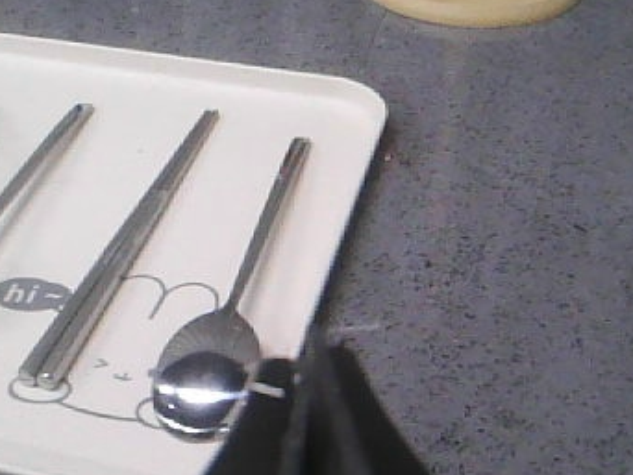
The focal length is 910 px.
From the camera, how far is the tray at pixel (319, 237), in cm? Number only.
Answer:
38.7
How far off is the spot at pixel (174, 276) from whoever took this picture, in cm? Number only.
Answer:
36.8
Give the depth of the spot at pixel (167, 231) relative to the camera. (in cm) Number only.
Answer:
38.9
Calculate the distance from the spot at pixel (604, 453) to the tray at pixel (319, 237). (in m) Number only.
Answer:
0.142
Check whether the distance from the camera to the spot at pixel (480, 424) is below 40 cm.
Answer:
Yes.
